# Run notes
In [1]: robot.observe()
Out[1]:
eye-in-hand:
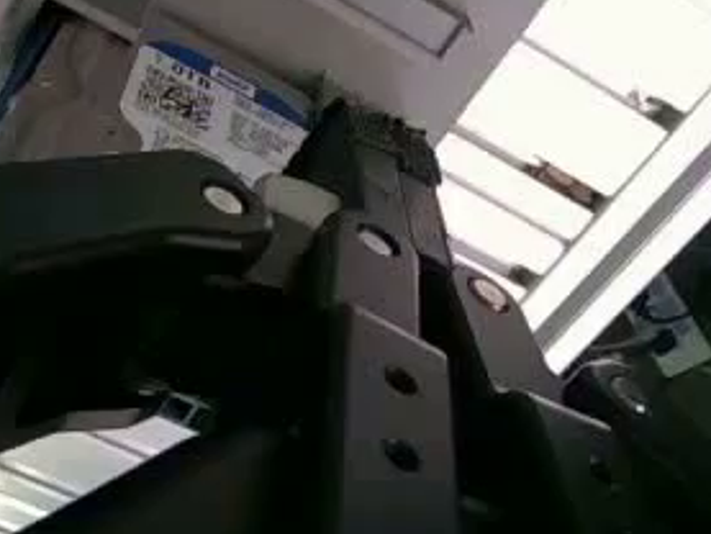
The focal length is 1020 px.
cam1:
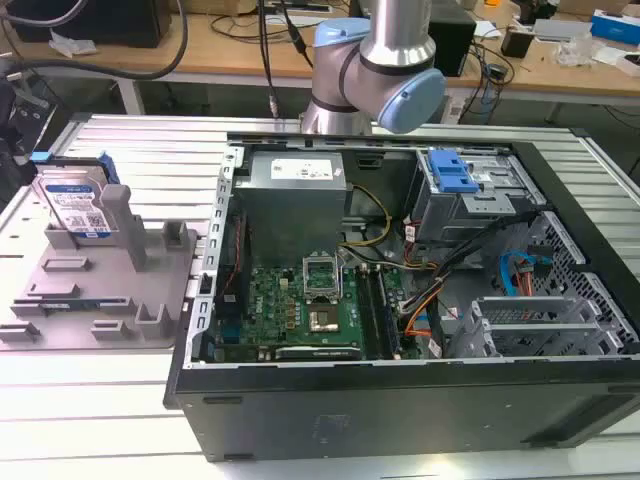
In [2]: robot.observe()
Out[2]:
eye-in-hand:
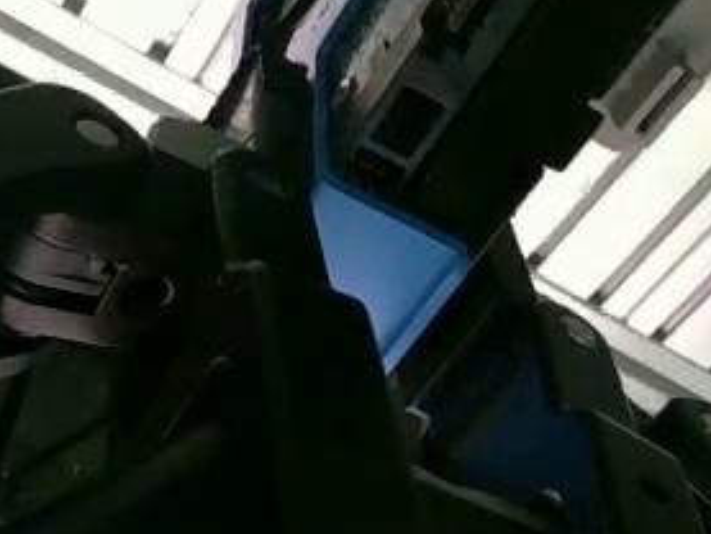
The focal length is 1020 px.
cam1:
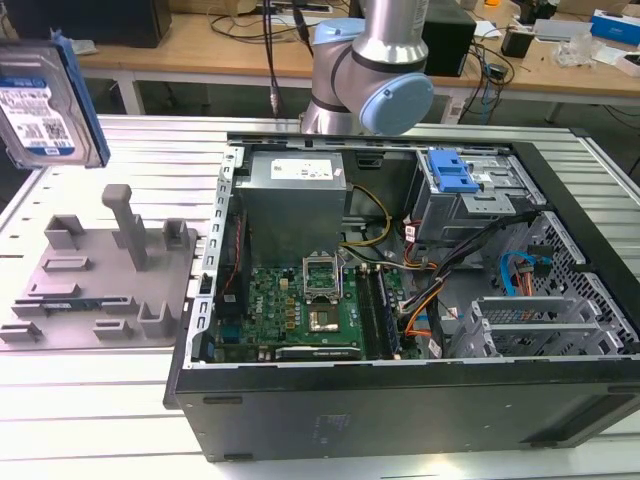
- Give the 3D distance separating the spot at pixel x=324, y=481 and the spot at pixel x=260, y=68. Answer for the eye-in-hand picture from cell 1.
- 26.5 cm
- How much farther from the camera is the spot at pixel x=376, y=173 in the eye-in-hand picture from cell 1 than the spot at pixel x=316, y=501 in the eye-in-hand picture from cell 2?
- 7.7 cm
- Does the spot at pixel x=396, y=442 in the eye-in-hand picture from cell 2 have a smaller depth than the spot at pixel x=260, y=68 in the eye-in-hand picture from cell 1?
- Yes
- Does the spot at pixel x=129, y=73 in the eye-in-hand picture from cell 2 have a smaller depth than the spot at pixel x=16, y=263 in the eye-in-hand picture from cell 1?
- No
